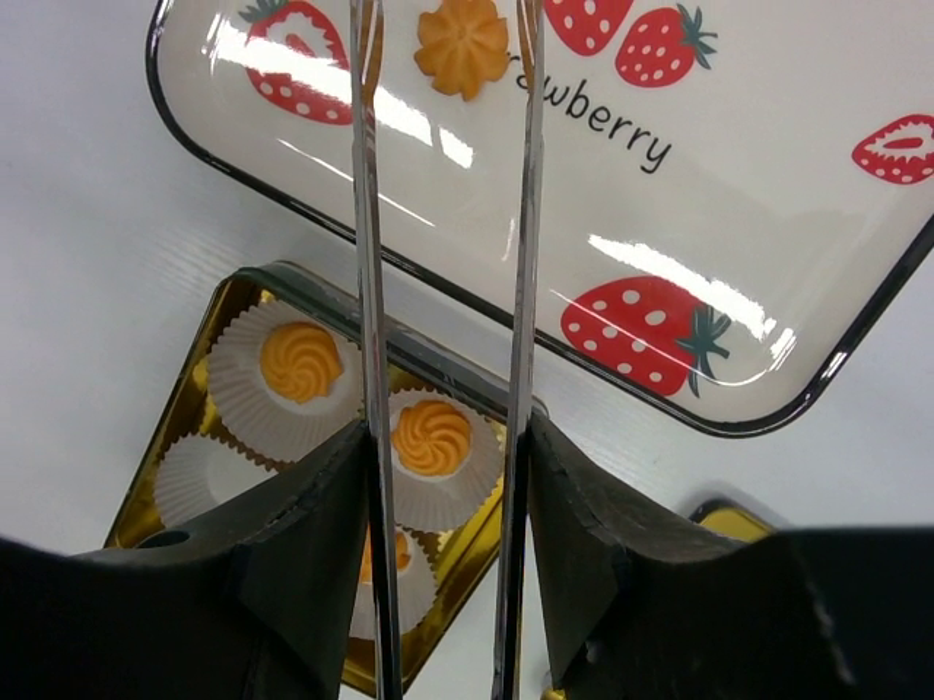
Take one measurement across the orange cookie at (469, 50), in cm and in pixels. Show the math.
True size: about 4.0 cm
Endpoints: (419, 50), (507, 50)
Size in the image = 507 - 419 = 88 px
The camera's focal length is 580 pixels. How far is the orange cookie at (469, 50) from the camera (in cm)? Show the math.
Distance from the camera = focal length * true size / size in the image = 580 * 4.0 / 88 = 26.4 cm
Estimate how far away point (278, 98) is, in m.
0.270
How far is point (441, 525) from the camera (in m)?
0.297
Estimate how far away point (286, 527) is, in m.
0.080
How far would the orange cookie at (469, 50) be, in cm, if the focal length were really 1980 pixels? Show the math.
Distance from the camera = focal length * true size / size in the image = 1980 * 4.0 / 88 = 90.0 cm
